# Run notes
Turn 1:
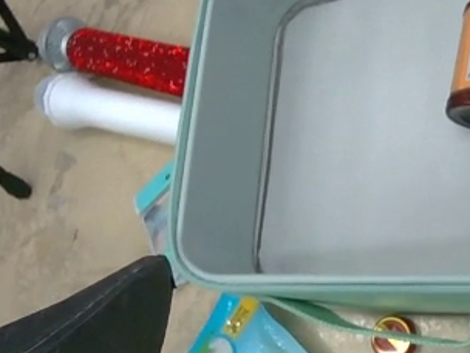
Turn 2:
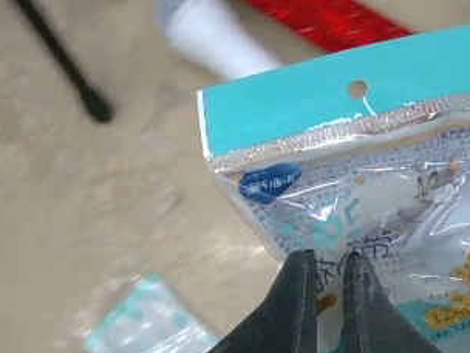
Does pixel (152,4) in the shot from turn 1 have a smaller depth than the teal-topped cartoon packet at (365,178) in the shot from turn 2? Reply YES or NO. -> NO
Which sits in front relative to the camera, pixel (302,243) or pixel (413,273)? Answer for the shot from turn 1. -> Pixel (413,273)
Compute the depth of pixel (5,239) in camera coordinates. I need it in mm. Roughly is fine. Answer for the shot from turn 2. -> 481 mm
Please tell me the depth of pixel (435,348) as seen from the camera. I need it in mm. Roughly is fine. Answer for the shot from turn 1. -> 320 mm
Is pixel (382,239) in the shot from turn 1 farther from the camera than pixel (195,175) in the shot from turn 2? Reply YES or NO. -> NO
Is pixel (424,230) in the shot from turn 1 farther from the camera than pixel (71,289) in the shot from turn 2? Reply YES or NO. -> NO
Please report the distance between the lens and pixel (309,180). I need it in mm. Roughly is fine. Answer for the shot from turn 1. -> 399 mm
